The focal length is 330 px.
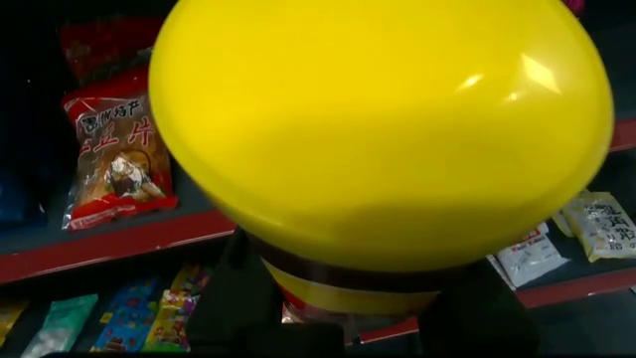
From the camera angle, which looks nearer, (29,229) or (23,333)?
(29,229)

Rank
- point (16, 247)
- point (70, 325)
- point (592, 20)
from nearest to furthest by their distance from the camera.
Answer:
point (16, 247)
point (592, 20)
point (70, 325)

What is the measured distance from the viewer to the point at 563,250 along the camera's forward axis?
729 millimetres

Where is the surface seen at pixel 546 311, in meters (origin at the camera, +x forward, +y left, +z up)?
(0.983, -0.702, -0.398)

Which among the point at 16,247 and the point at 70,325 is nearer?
the point at 16,247

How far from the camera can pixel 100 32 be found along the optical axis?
1.872ft

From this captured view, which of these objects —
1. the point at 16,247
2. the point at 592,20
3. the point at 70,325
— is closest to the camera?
the point at 16,247

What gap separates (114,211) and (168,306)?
0.421 meters

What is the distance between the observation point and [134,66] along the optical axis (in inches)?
22.39

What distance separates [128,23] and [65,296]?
78.1 centimetres

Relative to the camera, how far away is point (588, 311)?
967mm

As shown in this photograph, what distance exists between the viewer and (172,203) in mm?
461

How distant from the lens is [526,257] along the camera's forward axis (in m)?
0.702

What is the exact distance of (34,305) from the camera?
897 mm

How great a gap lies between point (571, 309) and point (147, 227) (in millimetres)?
1191

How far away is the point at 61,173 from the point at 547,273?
102.5 centimetres

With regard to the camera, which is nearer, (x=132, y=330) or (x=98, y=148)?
(x=98, y=148)

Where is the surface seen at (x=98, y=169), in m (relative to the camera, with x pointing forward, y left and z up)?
(0.480, 0.328, 0.019)

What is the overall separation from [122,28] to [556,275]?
3.261 ft

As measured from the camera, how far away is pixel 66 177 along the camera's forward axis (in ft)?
2.013

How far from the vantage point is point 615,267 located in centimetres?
68.5

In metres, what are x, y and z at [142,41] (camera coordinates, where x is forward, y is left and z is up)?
(0.576, 0.315, 0.254)
